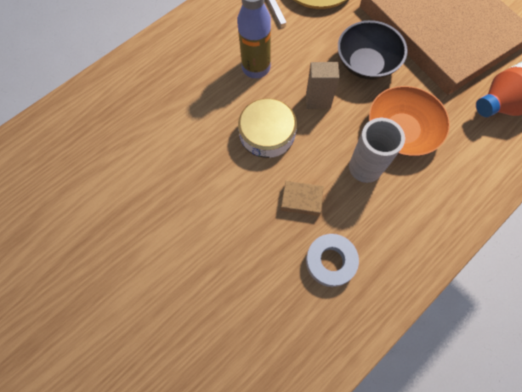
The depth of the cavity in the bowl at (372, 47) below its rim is 33 mm.
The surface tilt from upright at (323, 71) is 90 deg.
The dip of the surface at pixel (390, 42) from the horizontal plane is 57 deg.
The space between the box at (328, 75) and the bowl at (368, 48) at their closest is 31 mm.
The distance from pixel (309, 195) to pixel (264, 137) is 103 mm.
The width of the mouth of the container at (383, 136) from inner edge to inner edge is 44 mm.
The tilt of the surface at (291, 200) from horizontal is 0 deg.
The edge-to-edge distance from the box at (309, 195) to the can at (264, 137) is 45 mm.
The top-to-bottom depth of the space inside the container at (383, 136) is 89 mm.
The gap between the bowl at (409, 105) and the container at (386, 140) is 5 mm.
